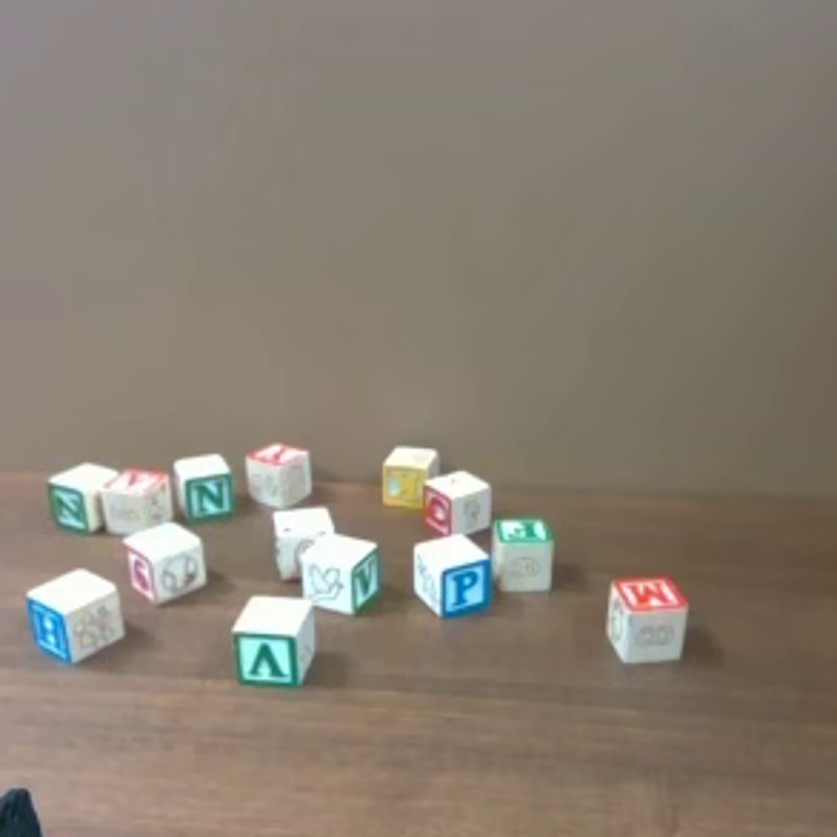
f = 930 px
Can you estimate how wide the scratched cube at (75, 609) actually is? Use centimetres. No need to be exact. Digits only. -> 4
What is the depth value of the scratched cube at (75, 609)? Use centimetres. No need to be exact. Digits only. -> 43
